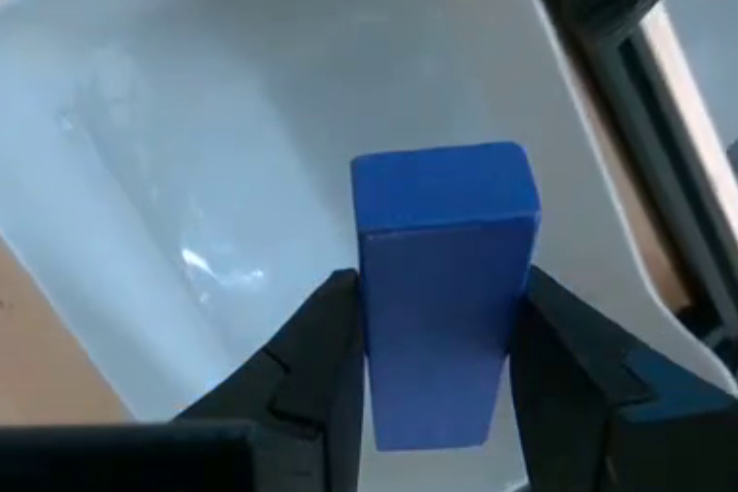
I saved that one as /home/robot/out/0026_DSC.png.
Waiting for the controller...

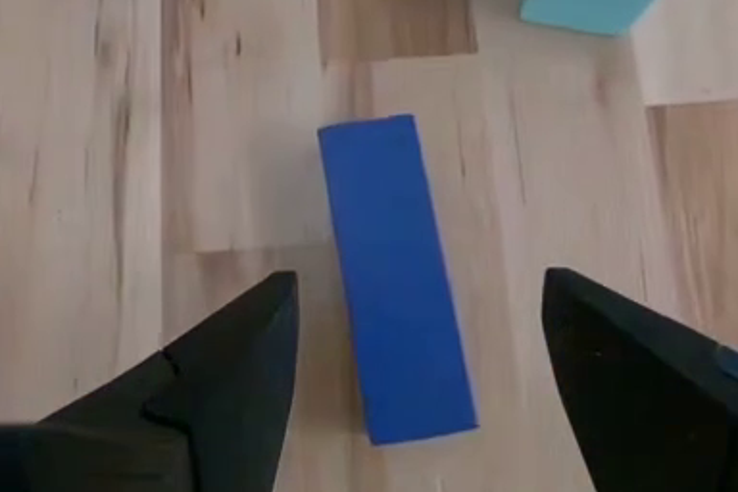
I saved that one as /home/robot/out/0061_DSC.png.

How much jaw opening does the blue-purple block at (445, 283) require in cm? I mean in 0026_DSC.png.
2.3 cm.

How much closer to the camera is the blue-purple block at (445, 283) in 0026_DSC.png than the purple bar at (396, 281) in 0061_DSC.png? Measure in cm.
5.8 cm.

